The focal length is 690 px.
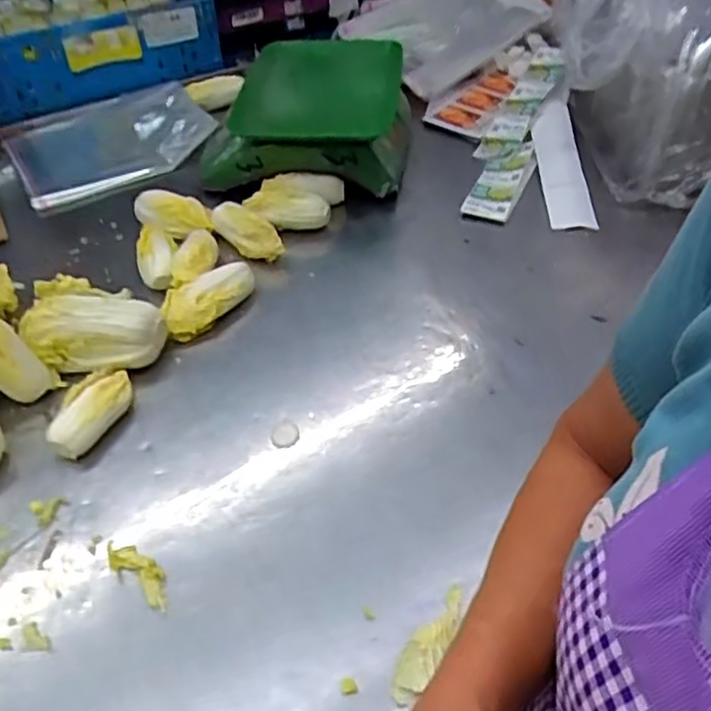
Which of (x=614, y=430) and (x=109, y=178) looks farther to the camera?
(x=109, y=178)

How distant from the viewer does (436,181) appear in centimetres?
96.2

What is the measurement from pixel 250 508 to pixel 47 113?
2.995ft

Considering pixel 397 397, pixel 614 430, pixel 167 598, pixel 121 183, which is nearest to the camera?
pixel 614 430

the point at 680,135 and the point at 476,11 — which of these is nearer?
the point at 680,135

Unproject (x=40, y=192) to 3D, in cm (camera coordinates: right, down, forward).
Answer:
(-47.9, -24.9, 104.9)

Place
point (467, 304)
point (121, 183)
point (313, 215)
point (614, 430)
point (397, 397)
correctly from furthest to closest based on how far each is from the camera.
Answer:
point (121, 183) > point (313, 215) > point (467, 304) > point (397, 397) > point (614, 430)

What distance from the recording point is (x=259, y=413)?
27.87 inches

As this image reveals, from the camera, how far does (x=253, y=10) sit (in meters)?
1.065

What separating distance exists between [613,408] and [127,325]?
1.695 feet

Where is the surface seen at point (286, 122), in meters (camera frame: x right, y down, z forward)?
(-0.085, -0.289, 0.858)

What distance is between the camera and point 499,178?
37.12 inches

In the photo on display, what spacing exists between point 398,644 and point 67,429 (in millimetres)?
370

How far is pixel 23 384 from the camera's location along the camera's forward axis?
0.733 m

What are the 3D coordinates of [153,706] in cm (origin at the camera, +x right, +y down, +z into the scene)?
(-15.2, 26.3, 51.7)

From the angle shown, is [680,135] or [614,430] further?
[680,135]

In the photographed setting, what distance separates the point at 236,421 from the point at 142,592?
7.47 inches

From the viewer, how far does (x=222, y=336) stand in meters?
0.795

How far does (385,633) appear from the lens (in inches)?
21.74

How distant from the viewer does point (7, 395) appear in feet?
2.396

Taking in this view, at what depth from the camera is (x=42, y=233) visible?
0.992 meters

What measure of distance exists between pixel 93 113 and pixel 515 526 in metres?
1.072

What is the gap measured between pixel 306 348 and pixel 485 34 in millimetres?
681
